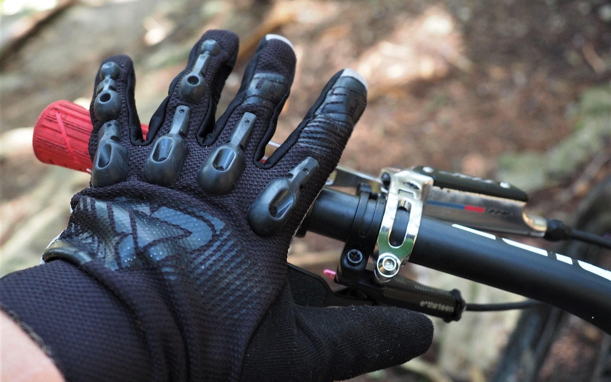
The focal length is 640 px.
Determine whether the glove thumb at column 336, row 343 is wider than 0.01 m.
yes
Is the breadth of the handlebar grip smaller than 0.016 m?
no
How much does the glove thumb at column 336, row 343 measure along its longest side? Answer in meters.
0.081 m end to end.
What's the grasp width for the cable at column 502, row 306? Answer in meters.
About 0.004 m, judging by the image.
